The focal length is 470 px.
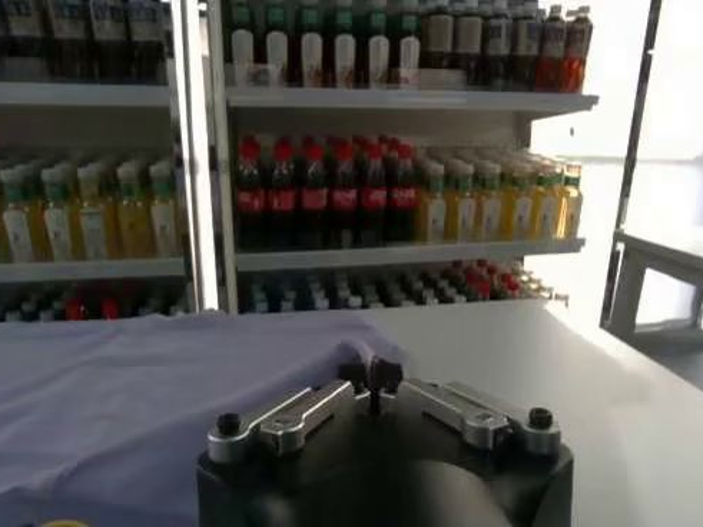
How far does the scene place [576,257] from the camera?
72.48 inches

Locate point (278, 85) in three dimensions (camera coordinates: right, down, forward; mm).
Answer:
(-160, -392, 1034)

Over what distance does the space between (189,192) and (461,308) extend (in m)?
0.585

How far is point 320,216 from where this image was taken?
1.094m

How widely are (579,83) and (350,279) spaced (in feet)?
2.551

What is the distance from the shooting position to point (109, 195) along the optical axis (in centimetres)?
103.3

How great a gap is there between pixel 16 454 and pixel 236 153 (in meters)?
0.992

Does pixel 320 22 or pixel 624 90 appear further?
pixel 624 90

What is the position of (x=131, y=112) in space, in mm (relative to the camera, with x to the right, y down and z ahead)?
(-595, -407, 1270)

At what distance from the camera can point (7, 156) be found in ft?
3.740

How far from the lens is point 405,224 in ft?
3.749

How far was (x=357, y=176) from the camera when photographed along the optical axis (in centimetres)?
110.7

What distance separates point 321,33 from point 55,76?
22.03 inches

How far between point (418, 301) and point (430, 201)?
278 millimetres

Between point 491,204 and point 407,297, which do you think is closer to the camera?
point 491,204

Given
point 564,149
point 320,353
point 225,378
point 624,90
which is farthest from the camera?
point 624,90

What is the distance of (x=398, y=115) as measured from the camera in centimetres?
140.7

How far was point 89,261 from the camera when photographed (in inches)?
39.86

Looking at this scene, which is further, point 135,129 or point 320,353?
point 135,129

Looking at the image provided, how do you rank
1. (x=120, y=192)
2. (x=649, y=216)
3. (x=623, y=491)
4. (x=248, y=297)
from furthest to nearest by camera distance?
(x=649, y=216) → (x=248, y=297) → (x=120, y=192) → (x=623, y=491)

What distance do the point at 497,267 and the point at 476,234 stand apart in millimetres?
257

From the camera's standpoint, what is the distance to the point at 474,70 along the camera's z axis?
3.632ft

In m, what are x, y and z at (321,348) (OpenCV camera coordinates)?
(-0.031, 0.088, 0.484)
